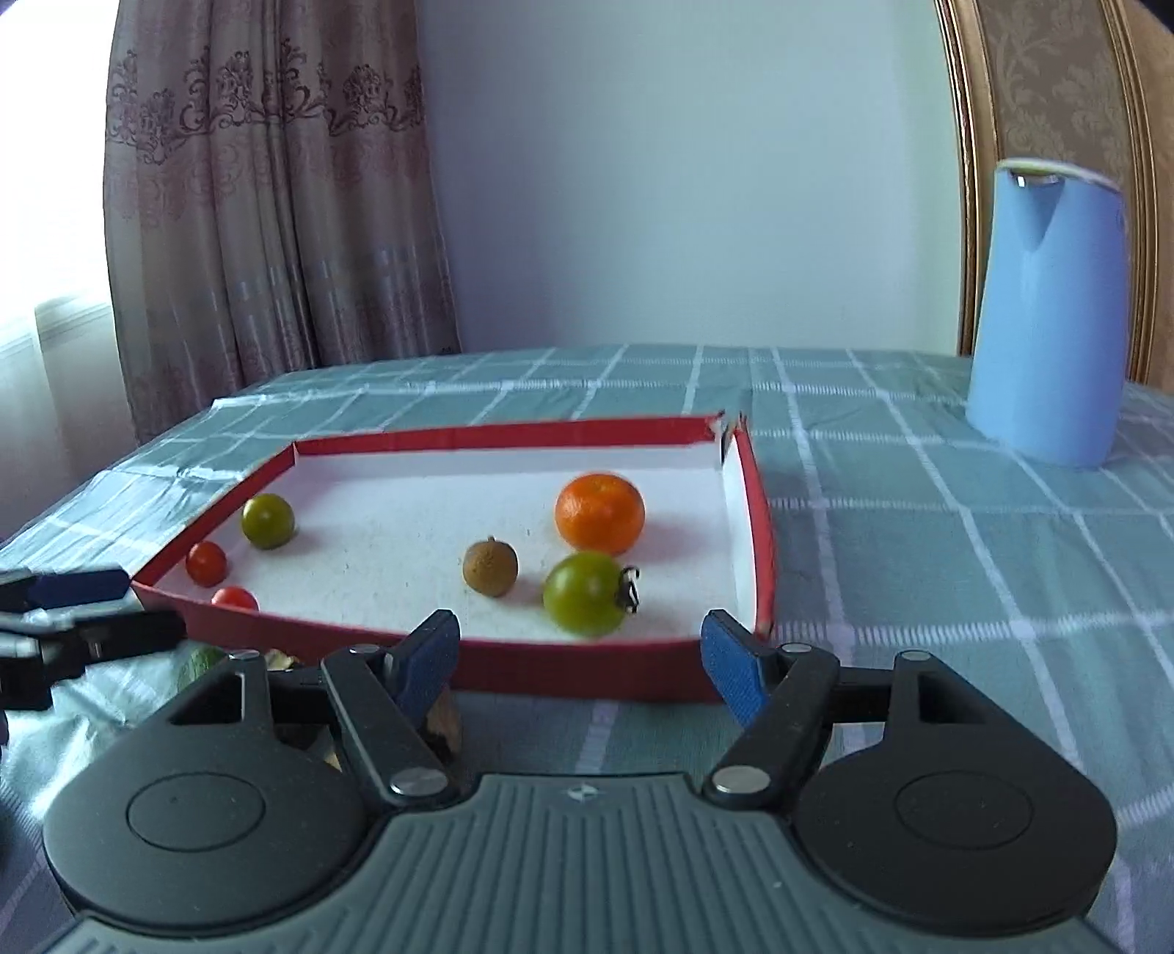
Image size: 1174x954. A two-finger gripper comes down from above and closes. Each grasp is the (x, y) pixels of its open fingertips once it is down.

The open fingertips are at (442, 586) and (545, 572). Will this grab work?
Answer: Yes

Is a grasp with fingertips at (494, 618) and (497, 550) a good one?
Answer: Yes

